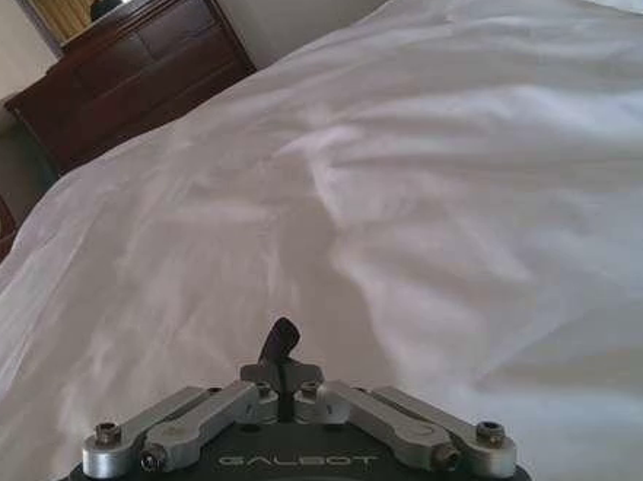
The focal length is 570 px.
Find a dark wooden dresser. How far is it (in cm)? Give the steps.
Pixel: (145, 70)
Opposite edges: (29, 128), (228, 25)
Size in pixels = sqrt((228 - 29)^2 + (128 - 25)^2) = 224 px
True size ≈ 112.7 cm
Depth = focal length * true size / size in pixels = 570 * 112.7 / 224 = 286.8 cm
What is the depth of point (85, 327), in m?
0.641
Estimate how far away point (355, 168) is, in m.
0.581
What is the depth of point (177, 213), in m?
0.789
